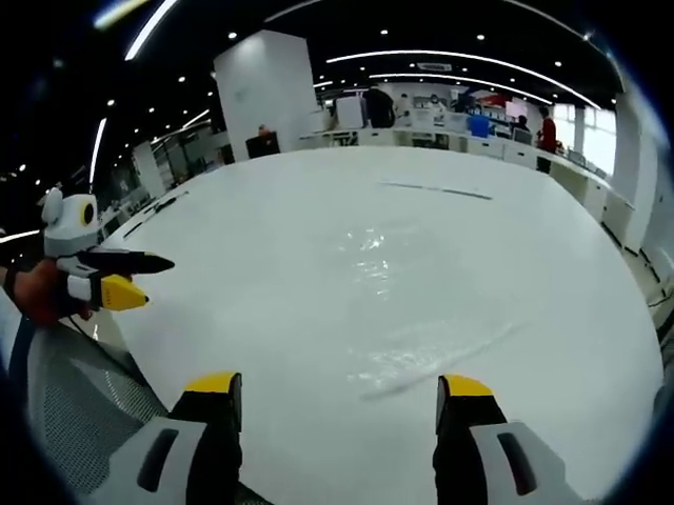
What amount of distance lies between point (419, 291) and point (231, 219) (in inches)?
17.30

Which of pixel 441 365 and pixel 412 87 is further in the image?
pixel 412 87

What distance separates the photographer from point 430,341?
7.14 inches

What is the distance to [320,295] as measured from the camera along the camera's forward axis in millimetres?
246

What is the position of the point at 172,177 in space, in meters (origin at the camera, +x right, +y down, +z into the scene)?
(-3.691, -2.037, 3.601)

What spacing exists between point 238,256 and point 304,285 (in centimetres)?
14.9

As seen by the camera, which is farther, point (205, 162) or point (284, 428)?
point (205, 162)

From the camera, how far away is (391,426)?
130mm

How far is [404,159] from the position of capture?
70.0 cm

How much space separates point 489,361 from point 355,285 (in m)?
0.164

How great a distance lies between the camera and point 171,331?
22.3 centimetres

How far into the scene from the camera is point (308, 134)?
2.284 meters

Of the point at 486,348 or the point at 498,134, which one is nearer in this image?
the point at 486,348

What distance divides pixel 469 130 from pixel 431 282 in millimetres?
2429

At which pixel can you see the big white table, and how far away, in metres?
[263,263], 0.308 metres

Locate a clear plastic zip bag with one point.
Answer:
(421, 315)

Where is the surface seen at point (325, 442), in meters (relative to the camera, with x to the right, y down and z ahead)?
(-0.009, 0.127, 0.126)

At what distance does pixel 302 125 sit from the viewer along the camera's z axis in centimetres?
226.3

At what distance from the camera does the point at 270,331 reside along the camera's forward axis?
214 mm
